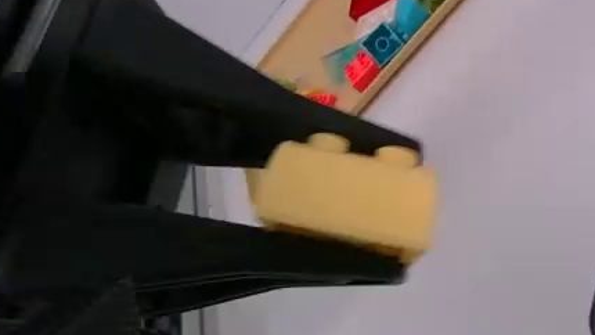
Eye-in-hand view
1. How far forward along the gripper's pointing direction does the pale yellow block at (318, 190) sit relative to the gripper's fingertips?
About 2.3 cm.
